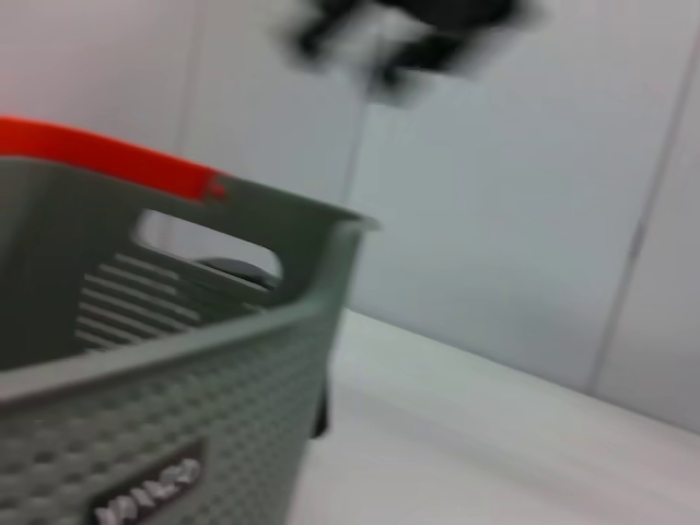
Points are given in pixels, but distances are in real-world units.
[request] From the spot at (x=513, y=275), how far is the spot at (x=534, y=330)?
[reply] ~0.077 m
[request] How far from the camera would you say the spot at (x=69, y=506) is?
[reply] ~0.192 m
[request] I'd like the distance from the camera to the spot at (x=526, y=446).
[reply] ~0.623 m
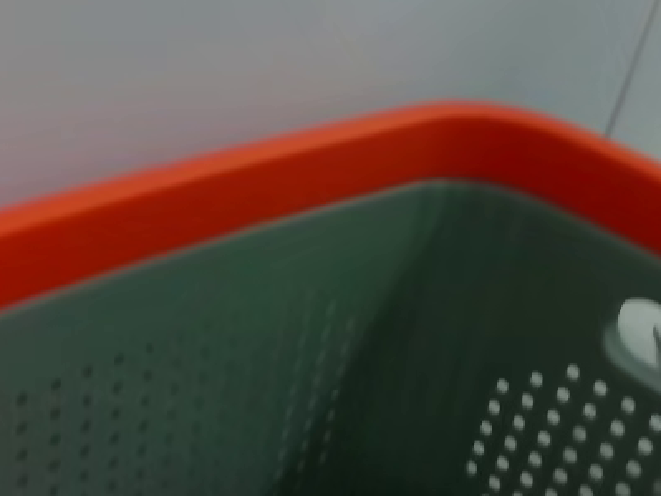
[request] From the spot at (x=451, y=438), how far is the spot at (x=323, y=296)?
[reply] ~0.084 m
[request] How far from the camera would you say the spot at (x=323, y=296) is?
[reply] ~0.319 m
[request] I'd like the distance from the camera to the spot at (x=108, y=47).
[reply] ~0.243 m
